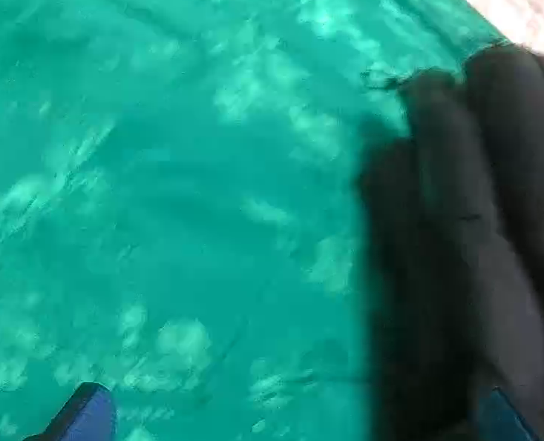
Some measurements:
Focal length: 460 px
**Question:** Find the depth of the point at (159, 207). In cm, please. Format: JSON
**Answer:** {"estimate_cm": 17.8}

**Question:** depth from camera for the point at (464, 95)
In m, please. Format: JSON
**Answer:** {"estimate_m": 0.228}

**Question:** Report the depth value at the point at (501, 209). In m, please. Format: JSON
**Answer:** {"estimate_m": 0.182}

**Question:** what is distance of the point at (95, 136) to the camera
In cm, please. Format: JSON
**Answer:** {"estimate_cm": 18.2}

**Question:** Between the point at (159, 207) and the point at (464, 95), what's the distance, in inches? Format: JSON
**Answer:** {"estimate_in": 6.6}

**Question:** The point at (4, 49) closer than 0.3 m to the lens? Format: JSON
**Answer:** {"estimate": true}

